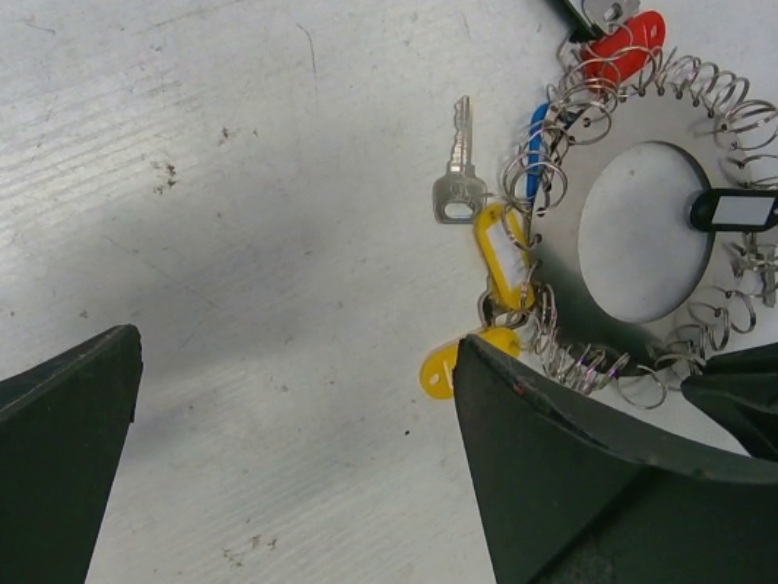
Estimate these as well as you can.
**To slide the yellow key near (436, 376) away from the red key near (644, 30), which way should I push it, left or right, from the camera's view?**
left

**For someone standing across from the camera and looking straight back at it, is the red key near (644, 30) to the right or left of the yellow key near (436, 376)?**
left

